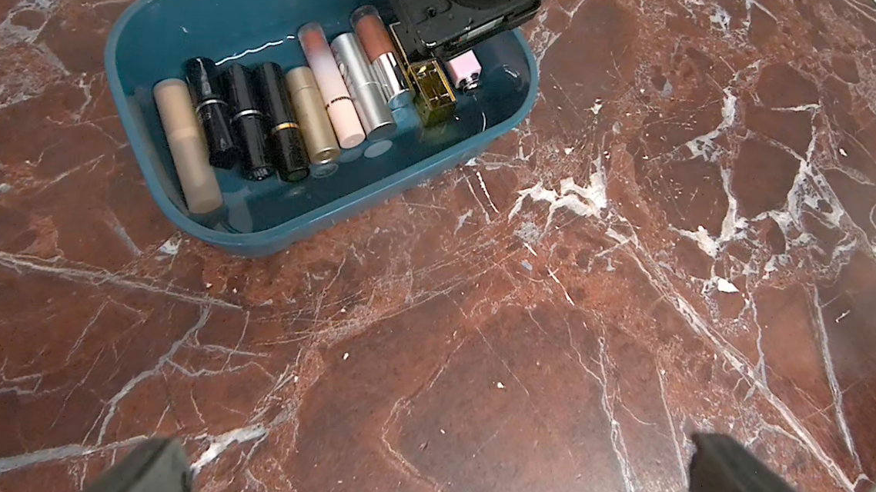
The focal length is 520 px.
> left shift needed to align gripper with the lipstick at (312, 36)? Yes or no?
yes
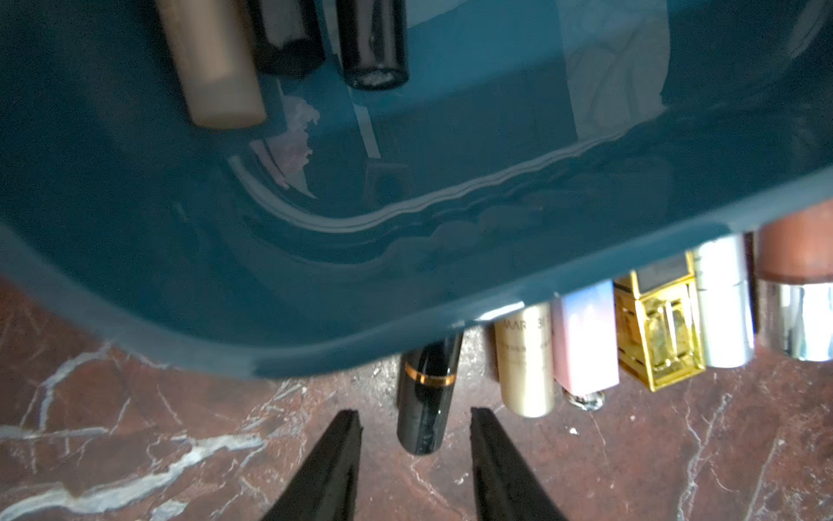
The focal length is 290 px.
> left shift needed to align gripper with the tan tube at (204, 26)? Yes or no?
yes
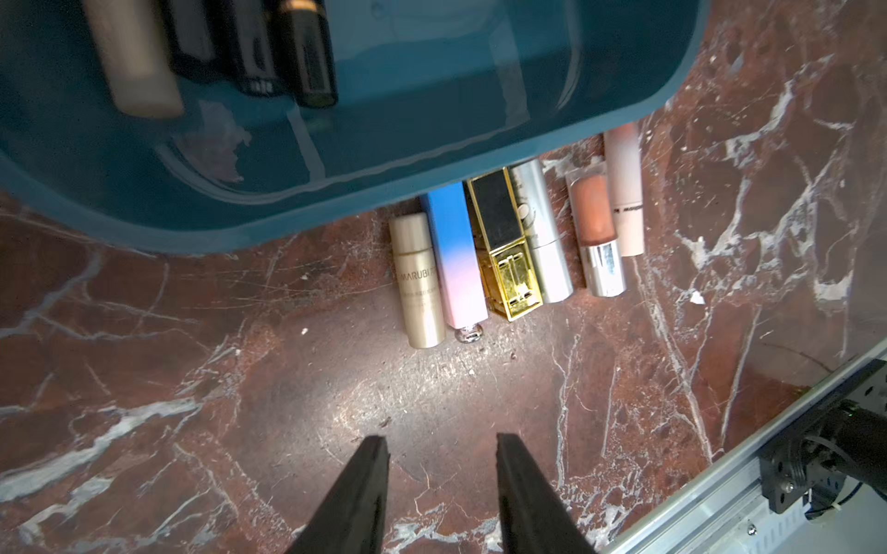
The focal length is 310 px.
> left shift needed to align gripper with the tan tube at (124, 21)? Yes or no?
yes
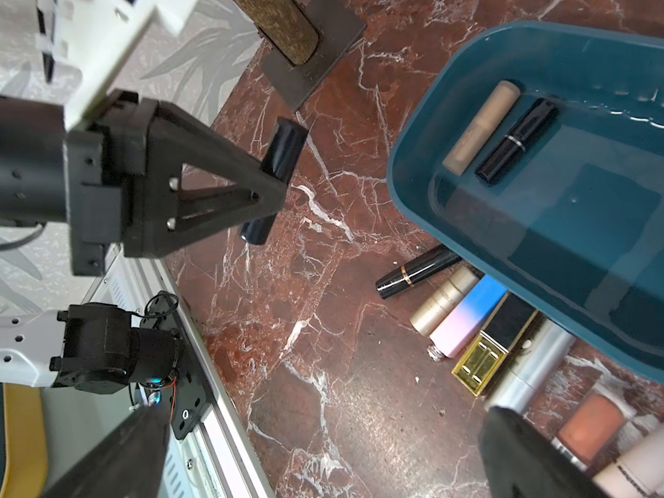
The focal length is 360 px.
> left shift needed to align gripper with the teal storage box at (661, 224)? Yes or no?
no
